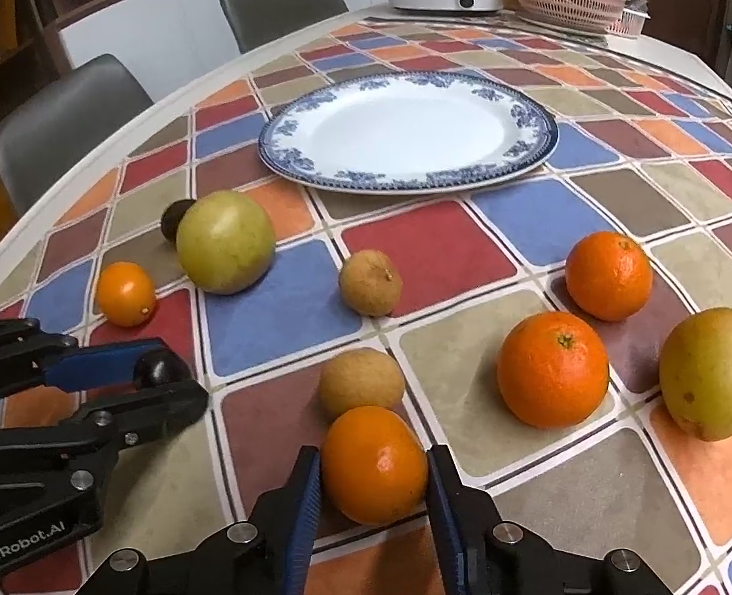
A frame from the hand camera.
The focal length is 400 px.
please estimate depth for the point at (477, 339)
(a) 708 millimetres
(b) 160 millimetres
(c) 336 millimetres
b
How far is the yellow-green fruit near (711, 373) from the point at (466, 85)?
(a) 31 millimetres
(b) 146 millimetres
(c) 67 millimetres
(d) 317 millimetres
d
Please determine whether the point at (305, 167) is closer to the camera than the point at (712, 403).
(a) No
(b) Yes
a
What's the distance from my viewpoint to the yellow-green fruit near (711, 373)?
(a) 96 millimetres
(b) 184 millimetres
a
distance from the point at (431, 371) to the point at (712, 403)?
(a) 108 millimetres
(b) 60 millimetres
a
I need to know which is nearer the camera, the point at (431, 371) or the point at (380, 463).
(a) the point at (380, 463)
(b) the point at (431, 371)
a
